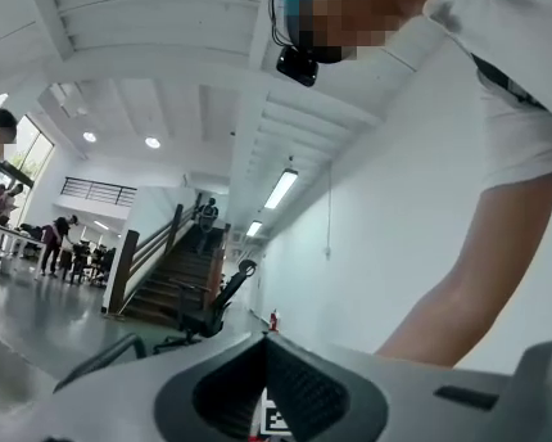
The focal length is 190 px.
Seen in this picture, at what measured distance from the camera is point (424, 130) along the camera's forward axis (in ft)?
3.723

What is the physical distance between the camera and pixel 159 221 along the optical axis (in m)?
3.420

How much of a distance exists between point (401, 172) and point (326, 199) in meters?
1.201

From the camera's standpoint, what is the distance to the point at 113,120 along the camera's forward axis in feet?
14.039

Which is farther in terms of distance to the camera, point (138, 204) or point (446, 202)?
point (138, 204)

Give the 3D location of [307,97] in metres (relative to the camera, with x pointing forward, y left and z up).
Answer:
(1.505, -0.270, 1.053)

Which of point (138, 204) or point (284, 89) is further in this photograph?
point (138, 204)

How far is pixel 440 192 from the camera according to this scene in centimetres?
96.4

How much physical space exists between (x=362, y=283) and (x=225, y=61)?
2108mm

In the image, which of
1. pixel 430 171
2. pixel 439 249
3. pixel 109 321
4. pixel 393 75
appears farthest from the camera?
pixel 109 321

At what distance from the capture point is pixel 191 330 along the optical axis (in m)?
1.519

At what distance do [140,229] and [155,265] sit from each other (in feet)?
3.279

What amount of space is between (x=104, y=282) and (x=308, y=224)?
5.113 m

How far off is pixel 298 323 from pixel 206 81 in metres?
2.879

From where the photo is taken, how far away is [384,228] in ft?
4.574

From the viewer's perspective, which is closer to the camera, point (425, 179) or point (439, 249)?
point (439, 249)

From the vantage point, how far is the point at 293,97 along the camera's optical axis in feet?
5.690

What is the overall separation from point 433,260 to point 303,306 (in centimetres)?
181.2

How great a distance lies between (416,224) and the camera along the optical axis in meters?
1.107

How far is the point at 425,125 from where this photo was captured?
3.699ft

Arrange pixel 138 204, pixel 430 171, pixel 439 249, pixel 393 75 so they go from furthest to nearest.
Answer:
pixel 138 204 → pixel 393 75 → pixel 430 171 → pixel 439 249

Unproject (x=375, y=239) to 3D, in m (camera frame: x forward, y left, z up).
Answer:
(1.463, -0.800, -0.140)

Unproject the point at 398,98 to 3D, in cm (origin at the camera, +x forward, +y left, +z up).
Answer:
(142.0, -107.5, 109.4)
